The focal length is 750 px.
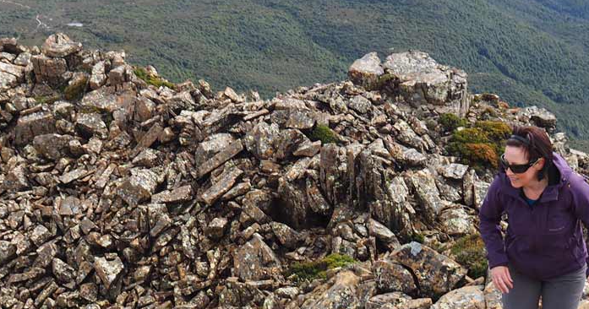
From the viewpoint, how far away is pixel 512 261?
26.9ft

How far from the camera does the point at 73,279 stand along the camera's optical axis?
18.7 meters

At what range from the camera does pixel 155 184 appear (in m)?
20.5

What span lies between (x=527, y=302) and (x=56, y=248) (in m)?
14.2

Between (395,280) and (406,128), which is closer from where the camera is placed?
(395,280)

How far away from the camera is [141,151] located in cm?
2200

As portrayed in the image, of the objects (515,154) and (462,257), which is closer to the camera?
(515,154)

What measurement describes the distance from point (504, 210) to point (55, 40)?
2193 cm

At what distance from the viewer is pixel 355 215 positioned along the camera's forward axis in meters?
19.3

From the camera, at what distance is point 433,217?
63.5 feet

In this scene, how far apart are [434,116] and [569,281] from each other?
19.3 metres

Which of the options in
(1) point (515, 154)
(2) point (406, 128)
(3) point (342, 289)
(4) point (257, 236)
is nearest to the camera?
(1) point (515, 154)

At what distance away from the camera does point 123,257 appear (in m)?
19.1

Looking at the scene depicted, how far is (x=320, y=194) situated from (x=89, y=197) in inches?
250

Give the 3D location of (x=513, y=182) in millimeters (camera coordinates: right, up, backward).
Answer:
(2299, -301, -7801)

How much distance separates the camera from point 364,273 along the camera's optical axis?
1609 cm

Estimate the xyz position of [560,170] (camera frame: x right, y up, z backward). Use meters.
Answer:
(2.78, -0.18, -7.76)

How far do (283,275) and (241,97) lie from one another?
31.9 feet

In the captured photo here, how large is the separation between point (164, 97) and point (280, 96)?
12.2 feet

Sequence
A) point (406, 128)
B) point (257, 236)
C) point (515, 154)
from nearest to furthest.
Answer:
point (515, 154) → point (257, 236) → point (406, 128)

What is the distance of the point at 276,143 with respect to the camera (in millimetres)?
21056

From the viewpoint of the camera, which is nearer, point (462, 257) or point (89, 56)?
point (462, 257)

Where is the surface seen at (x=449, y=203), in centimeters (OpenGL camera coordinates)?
(421, -133, -2012)
